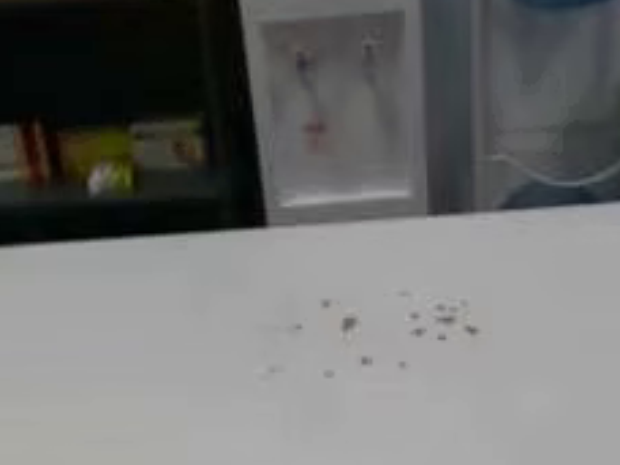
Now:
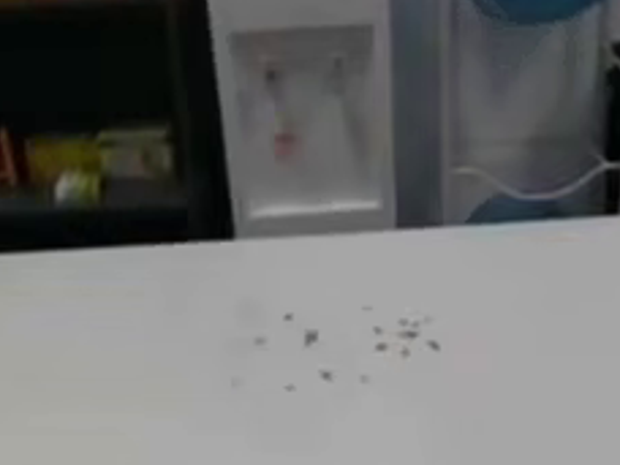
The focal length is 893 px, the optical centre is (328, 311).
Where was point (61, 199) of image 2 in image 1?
[94, 191]
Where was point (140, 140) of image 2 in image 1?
[172, 131]
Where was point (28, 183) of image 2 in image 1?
[62, 175]
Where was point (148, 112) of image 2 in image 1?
[179, 104]
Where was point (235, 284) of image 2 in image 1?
[271, 271]
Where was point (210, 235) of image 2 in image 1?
[242, 224]
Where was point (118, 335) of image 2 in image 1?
[157, 323]
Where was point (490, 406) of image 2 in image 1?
[530, 390]
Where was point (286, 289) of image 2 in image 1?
[323, 276]
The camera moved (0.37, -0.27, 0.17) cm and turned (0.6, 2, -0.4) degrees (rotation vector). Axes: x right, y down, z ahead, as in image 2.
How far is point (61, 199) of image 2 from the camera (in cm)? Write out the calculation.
In image 1: (94, 191)
Lens distortion: small
With the camera's turn undone = (94, 191) rotated by (-0.6, -2, 0.4) degrees = (62, 198)
Shift in x = 62 - 61 = 1 px, too small to triangulate
Depth by eye ≈ 171.4 cm
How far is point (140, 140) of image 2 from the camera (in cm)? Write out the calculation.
In image 1: (172, 131)
Lens distortion: small
With the camera's turn undone = (172, 131) rotated by (-0.6, -2, 0.4) degrees = (141, 138)
Shift in y = 138 - 140 = -2 px, too small to triangulate
Depth by eye ≈ 182.1 cm
